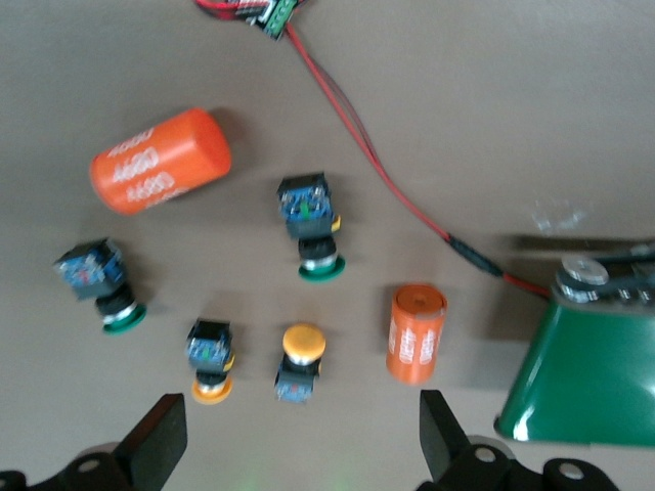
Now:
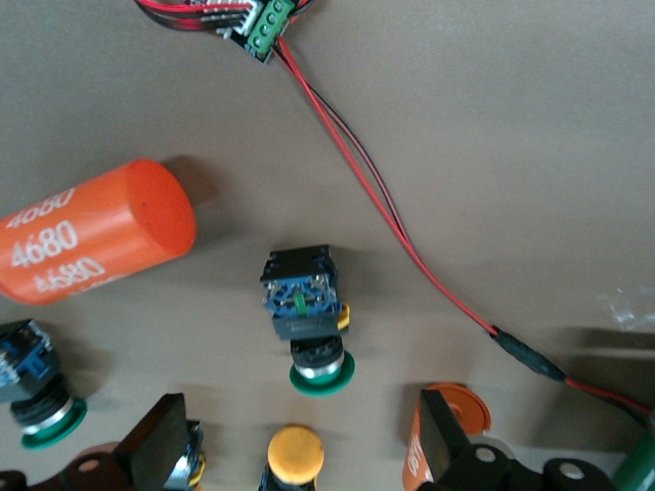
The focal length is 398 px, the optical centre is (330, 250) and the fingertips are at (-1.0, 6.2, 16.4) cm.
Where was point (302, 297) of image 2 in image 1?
[306, 205]
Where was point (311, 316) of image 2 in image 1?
[312, 220]
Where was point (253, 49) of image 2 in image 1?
[269, 31]
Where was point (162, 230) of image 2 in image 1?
[212, 155]
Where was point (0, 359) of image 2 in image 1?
[92, 261]
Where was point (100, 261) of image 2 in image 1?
[172, 175]
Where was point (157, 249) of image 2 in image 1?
[209, 168]
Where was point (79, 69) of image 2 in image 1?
[152, 48]
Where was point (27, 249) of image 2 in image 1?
[123, 169]
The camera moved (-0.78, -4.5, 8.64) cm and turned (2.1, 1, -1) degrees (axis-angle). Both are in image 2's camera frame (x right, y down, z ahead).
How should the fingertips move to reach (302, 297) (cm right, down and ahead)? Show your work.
Match in image 1: (306, 205)
Lens distortion: small
Without the rotation = (306, 205) rotated by (-2.1, -1, 1) degrees = (300, 219)
Parallax in y = 219 - 297 = -78 px
Pixels from centre = 219 - 250 = -31 px
Depth = (focal length * move down - pixels from centre * move ahead) / parallax = (398 * (-4.5) - (-31) * 8.64) / (-78) = (-1791 - (-267.84)) / (-78) = -1523.16 / (-78) = 19.5 cm
Right of the camera = (x - centre x) * depth / focal length = (302 - 330) * 19.5 / 398 = -1.4 cm
Down from the camera = (y - centre y) * depth / focal length = (297 - 250) * 19.5 / 398 = 2.3 cm
Offset = (right, down, depth) - fingertips = (-1.4, 2.3, 19.5) - (-1.0, 6.2, 16.4) = (-0.4, -3.9, 3.1) cm
Between the fingers? no
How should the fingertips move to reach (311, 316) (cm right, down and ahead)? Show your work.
Match in image 1: (312, 220)
Lens distortion: small
Without the rotation = (312, 220) rotated by (-2.1, -1, 1) degrees = (305, 234)
Parallax in y = 234 - 316 = -82 px
Pixels from centre = 234 - 250 = -16 px
Depth = (focal length * move down - pixels from centre * move ahead) / parallax = (398 * (-4.5) - (-16) * 8.64) / (-82) = (-1791 - (-138.24)) / (-82) = -1652.76 / (-82) = 20.2 cm
Right of the camera = (x - centre x) * depth / focal length = (311 - 330) * 20.2 / 398 = -1.0 cm
Down from the camera = (y - centre y) * depth / focal length = (316 - 250) * 20.2 / 398 = 3.3 cm
Offset = (right, down, depth) - fingertips = (-1.0, 3.3, 20.2) - (-1.0, 6.2, 16.4) = (0.0, -2.9, 3.8) cm
Between the fingers? no
